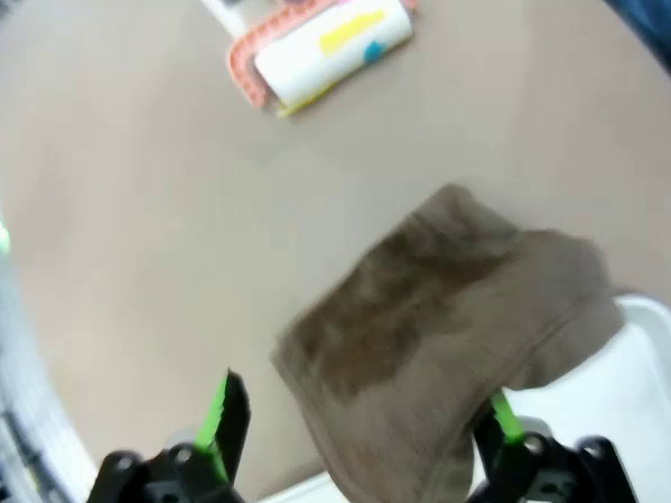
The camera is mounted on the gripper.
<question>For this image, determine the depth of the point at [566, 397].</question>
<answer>20 centimetres</answer>
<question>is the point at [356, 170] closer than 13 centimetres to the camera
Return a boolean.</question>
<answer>false</answer>
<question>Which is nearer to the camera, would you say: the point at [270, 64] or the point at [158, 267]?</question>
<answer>the point at [270, 64]</answer>
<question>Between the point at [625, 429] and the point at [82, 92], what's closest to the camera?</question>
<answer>the point at [625, 429]</answer>
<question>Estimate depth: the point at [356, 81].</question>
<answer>24 centimetres</answer>
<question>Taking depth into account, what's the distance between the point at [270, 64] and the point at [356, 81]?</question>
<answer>5 centimetres</answer>
